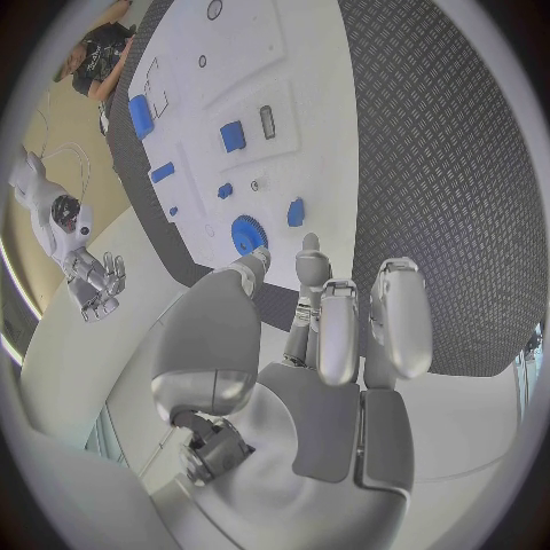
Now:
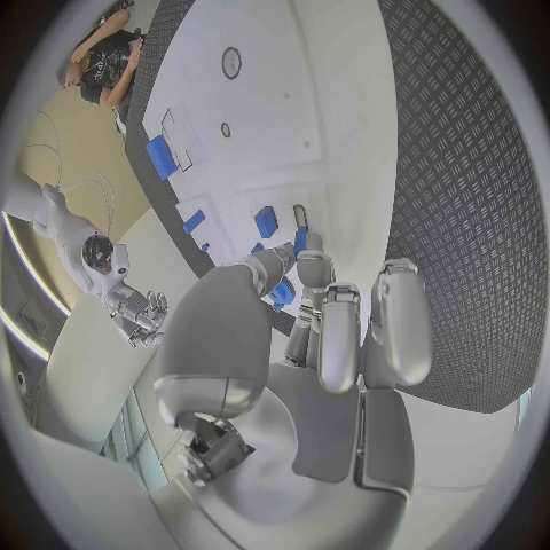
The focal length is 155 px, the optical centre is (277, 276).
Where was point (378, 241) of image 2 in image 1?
[350, 129]
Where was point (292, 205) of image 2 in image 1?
[259, 112]
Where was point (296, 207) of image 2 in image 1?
[262, 111]
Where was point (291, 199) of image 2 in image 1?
[258, 107]
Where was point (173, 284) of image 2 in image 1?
[147, 288]
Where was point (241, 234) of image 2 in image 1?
[209, 178]
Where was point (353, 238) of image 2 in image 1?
[323, 134]
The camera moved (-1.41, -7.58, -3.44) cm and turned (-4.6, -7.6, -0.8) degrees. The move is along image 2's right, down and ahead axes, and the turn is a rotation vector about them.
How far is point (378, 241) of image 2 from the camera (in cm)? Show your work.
Same point in image 1: (350, 129)
Lens distortion: too large to triangulate
Estimated depth ≈ 11.3 cm
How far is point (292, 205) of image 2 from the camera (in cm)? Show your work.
Same point in image 1: (259, 112)
Lens distortion: too large to triangulate
Estimated depth ≈ 13.7 cm
